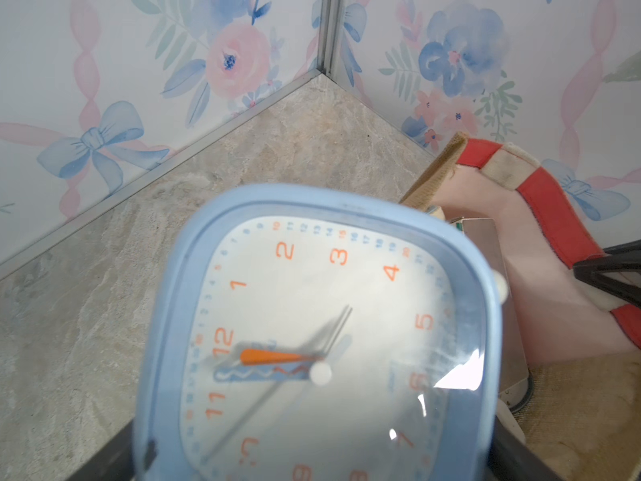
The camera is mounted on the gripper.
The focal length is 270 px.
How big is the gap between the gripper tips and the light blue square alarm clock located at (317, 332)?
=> 33 millimetres
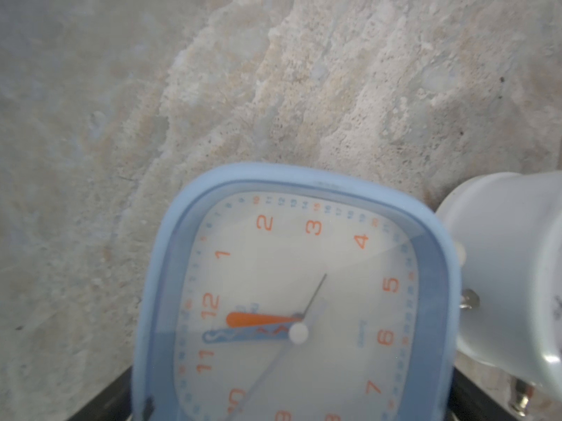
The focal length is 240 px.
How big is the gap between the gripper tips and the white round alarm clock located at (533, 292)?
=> 80 millimetres
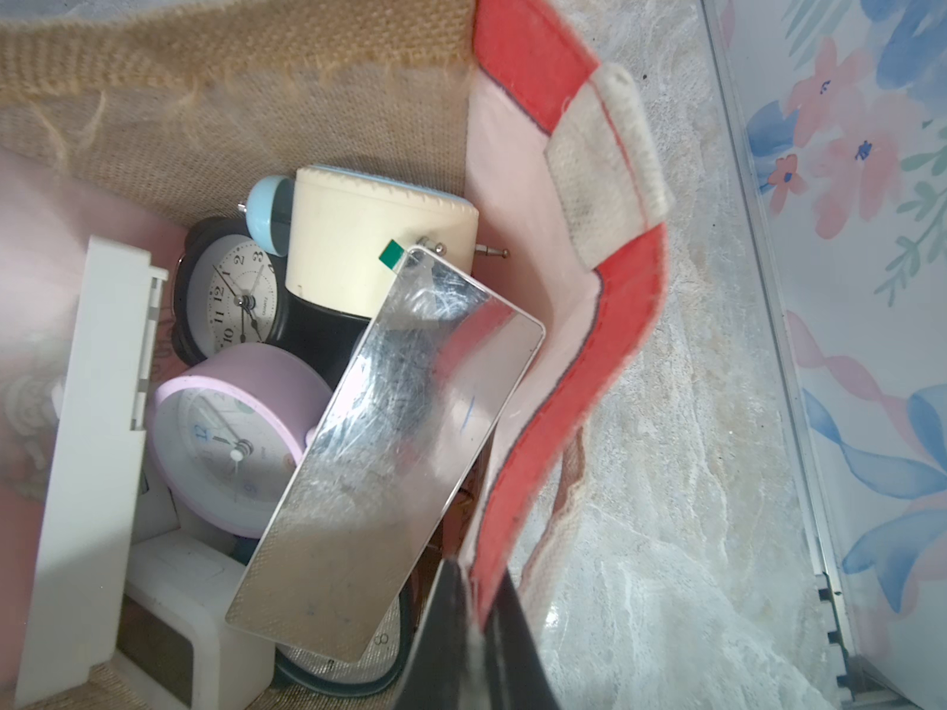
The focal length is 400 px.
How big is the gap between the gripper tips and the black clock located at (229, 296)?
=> 221 millimetres
